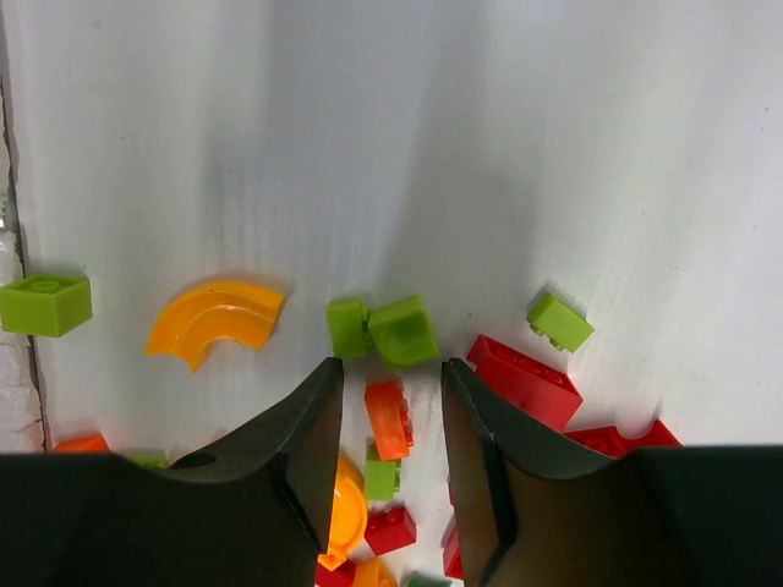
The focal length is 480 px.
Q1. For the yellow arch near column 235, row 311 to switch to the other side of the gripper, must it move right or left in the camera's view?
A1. right

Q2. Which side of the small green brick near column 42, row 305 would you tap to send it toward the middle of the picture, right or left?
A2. left

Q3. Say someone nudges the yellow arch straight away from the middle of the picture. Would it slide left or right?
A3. left

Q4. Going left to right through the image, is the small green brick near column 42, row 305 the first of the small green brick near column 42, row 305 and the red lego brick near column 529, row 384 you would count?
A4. yes

